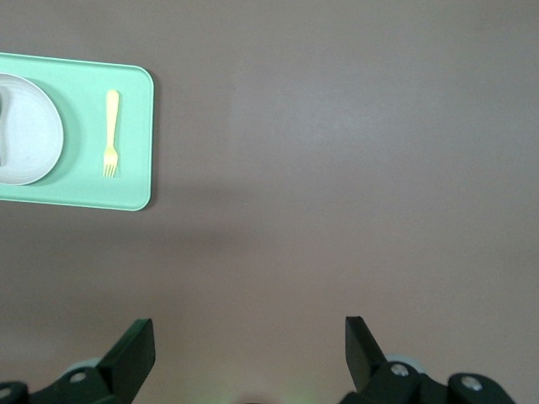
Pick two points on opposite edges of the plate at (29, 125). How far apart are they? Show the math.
Real span ≈ 18.2 cm
Edge pixels: (32, 82), (32, 183)
Span in pixels = 183 - 82 = 101 px
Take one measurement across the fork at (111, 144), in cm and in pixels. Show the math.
Real span ≈ 16.1 cm
Edge pixels: (110, 177), (114, 89)
Span in pixels = √((114 - 110)² + (177 - 89)²) = 88 px
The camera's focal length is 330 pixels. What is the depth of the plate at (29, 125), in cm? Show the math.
Depth = focal length · real span / span in pixels = 330 · 18.2 / 101 = 59.5 cm
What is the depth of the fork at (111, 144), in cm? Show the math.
Depth = focal length · real span / span in pixels = 330 · 16.1 / 88 = 60.4 cm
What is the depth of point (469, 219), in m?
0.641
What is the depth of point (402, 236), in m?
0.646
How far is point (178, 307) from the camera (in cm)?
66.6
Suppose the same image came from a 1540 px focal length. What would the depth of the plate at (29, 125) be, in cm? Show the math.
Depth = focal length · real span / span in pixels = 1540 · 18.2 / 101 = 277.5 cm
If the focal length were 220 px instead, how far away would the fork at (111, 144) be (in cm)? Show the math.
Depth = focal length · real span / span in pixels = 220 · 16.1 / 88 = 40.3 cm
